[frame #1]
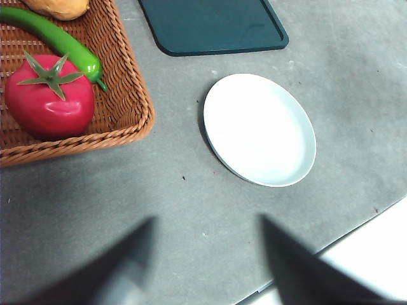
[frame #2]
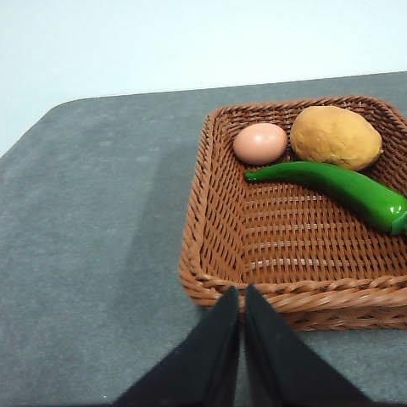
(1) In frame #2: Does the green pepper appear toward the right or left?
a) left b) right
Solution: b) right
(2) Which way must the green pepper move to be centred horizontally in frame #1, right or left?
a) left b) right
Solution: b) right
